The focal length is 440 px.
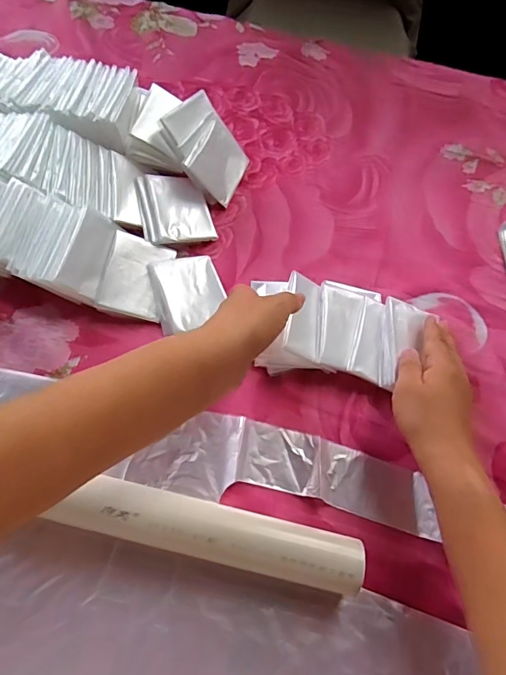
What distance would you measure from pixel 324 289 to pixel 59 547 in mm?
321

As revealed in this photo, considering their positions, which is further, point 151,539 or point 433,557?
point 433,557

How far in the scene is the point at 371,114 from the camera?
0.591m

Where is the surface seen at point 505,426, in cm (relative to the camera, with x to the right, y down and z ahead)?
(23.4, 8.2, 41.9)

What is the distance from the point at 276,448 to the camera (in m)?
0.393

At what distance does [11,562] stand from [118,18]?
0.690 m

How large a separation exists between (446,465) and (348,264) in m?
0.236

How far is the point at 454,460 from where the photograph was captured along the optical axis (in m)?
0.325

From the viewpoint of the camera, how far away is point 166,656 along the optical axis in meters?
0.317

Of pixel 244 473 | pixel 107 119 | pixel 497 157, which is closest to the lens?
pixel 244 473

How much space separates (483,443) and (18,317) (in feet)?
1.464

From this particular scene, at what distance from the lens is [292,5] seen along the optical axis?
96.9cm

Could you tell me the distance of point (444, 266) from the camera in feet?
1.644

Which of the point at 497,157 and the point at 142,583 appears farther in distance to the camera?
the point at 497,157

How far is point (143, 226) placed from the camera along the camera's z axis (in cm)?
45.5

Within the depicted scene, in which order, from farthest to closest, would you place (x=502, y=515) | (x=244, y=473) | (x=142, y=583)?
(x=244, y=473), (x=142, y=583), (x=502, y=515)

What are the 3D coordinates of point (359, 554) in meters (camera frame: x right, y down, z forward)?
(0.078, 0.158, 0.329)

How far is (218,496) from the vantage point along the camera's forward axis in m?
0.365

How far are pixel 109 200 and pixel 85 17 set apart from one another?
357 millimetres

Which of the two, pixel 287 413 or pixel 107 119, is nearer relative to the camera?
pixel 287 413

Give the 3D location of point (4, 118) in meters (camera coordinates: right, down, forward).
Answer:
(-0.267, -0.235, 0.459)

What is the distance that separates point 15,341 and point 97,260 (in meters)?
0.106

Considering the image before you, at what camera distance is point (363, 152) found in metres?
0.562
